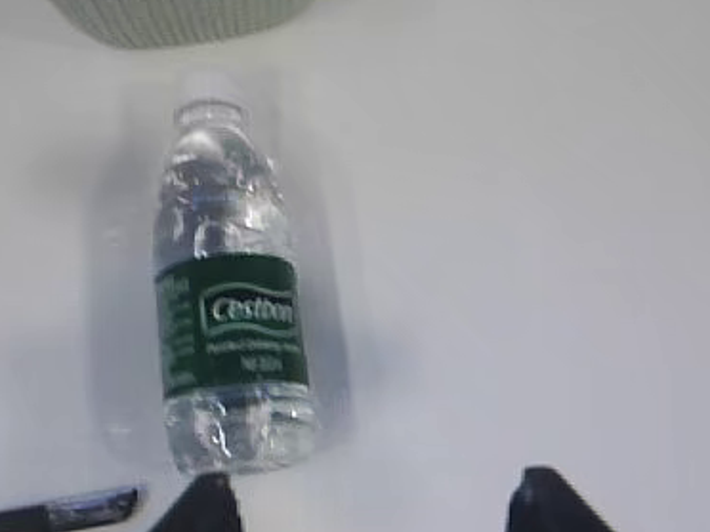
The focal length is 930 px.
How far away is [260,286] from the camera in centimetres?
38.1

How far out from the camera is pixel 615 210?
17.66 inches

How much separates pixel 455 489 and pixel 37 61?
0.29m

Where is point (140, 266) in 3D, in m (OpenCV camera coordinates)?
(-0.100, 0.000, 0.441)

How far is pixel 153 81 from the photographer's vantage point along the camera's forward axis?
1.543 feet

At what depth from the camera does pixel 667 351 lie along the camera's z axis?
426 millimetres

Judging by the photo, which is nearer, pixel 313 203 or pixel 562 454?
pixel 562 454

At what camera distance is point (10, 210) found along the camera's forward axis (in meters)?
0.45

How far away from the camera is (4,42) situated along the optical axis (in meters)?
0.48

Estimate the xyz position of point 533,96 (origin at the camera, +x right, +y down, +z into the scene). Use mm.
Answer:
(89, -84, 468)

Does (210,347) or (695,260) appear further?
(695,260)

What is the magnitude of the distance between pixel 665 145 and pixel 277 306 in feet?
0.70

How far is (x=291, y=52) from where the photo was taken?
1.561 feet

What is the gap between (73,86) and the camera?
469 mm

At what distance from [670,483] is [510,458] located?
2.80 inches

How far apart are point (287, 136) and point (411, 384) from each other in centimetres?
13.7

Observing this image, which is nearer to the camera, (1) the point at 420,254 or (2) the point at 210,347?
(2) the point at 210,347
